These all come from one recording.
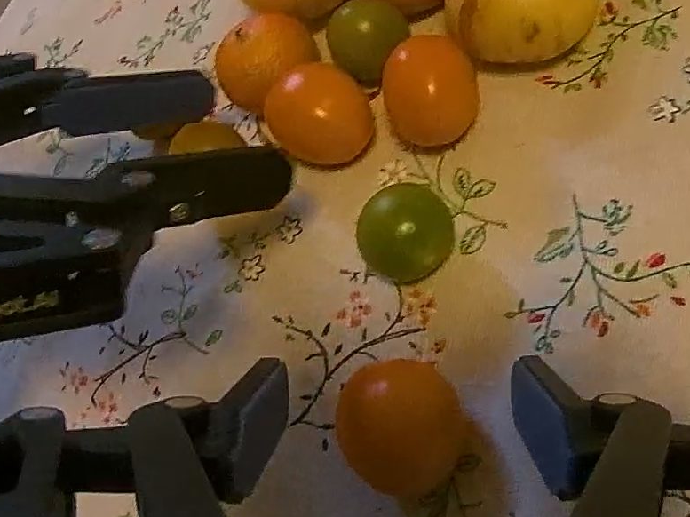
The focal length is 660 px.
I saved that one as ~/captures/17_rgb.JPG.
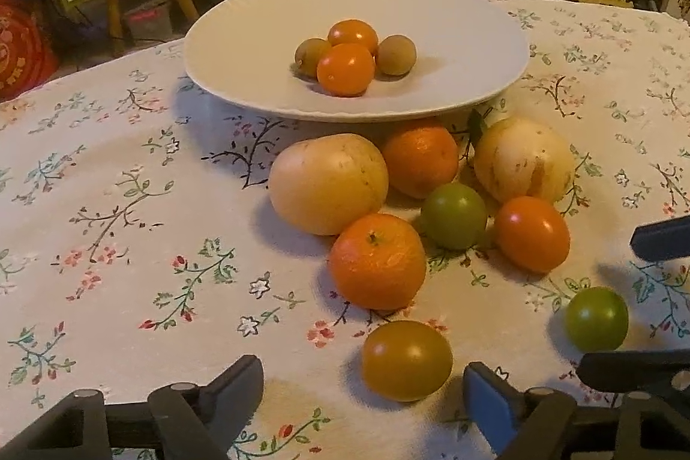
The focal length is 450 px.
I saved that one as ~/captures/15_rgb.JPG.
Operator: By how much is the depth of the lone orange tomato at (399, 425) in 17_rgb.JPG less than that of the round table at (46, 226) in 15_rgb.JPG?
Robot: 4.6 cm.
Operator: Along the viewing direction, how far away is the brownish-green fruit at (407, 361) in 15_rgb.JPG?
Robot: 14.5 cm.
